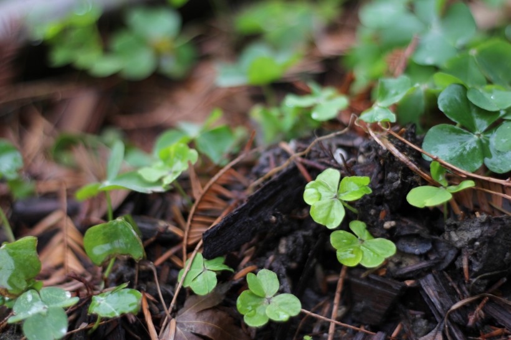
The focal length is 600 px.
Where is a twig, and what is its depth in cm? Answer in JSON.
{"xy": [300, 154], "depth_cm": 22.9}
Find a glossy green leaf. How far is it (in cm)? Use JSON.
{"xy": [41, 302], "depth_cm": 20.1}
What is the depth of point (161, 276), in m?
0.23
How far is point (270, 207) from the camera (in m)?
0.22
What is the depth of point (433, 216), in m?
0.22
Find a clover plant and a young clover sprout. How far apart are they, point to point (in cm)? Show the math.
Clover plant: pixel (124, 43), depth ≈ 33.2 cm
Young clover sprout: pixel (436, 192), depth ≈ 20.1 cm
Difference in the image plane ≈ 15.4 cm
Depth difference = 33.2 − 20.1 = 13.1 cm
Straight-line distance = √(difference in the image plane² + depth difference²) = √(15.4² + 13.1²) = 20.2 cm
